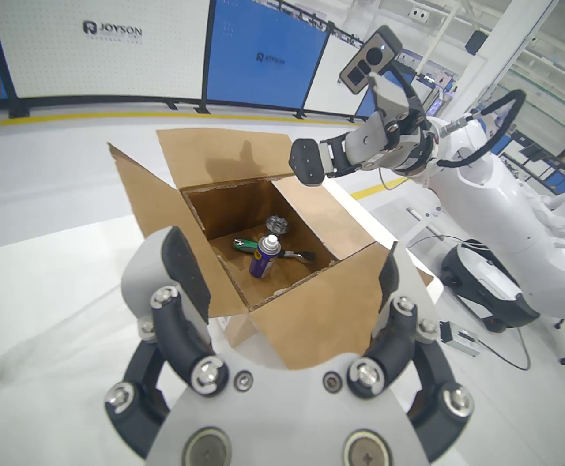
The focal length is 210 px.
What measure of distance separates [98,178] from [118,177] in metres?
0.111

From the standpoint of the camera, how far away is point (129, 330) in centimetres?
33.1

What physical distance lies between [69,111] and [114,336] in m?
2.283

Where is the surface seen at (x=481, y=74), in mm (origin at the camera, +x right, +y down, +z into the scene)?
(4352, -3569, 4240)

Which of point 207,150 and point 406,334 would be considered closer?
point 406,334

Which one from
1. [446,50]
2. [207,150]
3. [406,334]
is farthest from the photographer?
[446,50]

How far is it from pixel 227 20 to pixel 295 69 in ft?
3.293

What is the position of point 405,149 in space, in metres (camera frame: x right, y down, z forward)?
(0.128, -0.091, 0.225)

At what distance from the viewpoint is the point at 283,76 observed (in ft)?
8.394

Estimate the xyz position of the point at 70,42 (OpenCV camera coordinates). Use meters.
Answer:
(-1.580, -1.382, 1.327)

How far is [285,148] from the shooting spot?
1.693 feet

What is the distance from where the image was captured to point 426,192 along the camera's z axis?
2.878m

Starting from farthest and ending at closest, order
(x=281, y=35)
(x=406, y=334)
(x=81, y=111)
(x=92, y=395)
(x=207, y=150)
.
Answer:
1. (x=281, y=35)
2. (x=81, y=111)
3. (x=207, y=150)
4. (x=92, y=395)
5. (x=406, y=334)

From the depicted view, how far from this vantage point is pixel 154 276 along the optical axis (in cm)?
7.8

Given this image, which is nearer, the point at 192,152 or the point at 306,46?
the point at 192,152

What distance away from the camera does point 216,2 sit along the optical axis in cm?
166.8

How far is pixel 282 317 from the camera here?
254 millimetres

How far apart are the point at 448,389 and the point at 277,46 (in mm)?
3040

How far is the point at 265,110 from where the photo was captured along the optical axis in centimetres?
294.7

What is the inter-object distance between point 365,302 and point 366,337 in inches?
2.10

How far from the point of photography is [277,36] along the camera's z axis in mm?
2160

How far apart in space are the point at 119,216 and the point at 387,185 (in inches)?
106.98

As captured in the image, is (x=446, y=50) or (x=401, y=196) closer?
(x=401, y=196)
